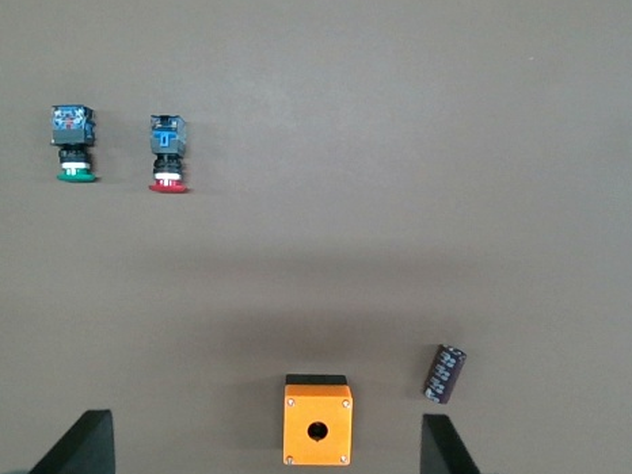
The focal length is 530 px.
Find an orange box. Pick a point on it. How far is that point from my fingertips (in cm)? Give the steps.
Where the fingertips would meet: at (272, 427), depth ≈ 16.4 cm
Orange box: at (318, 420), depth ≈ 55.8 cm
Ahead = object depth − fingertip depth = 55.8 − 16.4 = 39.4 cm
Right of the fingertips ≈ 2.2 cm
Down from the fingertips ≈ 13.7 cm
Straight-line distance = √(ahead² + right² + down²) = √(39.4² + 2.2² + 13.7²) = 41.8 cm
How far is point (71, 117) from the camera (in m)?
0.543
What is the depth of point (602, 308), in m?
0.614
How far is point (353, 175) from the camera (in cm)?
58.7
